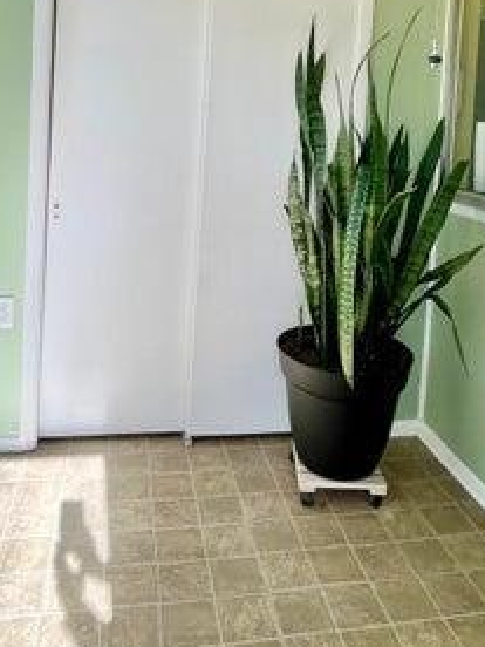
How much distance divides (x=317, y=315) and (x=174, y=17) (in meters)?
1.29

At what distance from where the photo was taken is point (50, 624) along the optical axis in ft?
6.09

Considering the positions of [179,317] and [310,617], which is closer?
[310,617]

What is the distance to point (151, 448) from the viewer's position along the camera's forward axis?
8.82 feet

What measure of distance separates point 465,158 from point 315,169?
772mm

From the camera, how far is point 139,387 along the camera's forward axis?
2.68 metres

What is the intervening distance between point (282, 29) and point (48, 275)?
1.38m

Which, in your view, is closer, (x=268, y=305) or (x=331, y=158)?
(x=331, y=158)

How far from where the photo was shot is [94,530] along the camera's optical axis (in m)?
2.20

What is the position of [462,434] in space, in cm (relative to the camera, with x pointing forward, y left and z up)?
(254, -87, -39)

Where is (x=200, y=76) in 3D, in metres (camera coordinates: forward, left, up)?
(2.26, 0.17, 1.01)

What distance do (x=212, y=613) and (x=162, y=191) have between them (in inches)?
55.5

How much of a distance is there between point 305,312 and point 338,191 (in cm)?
70

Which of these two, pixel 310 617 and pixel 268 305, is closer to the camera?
pixel 310 617

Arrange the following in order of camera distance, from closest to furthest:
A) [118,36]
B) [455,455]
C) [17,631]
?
[17,631]
[118,36]
[455,455]

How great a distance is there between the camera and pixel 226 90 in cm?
226

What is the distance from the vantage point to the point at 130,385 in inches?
105

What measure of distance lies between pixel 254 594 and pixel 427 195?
133 cm

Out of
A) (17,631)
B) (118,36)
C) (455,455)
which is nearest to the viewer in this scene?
(17,631)

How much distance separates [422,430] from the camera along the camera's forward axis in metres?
2.86

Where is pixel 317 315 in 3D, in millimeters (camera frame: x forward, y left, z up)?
(2196, -269, 55)

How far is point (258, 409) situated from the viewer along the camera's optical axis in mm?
2783

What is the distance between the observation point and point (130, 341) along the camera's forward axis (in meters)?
2.61
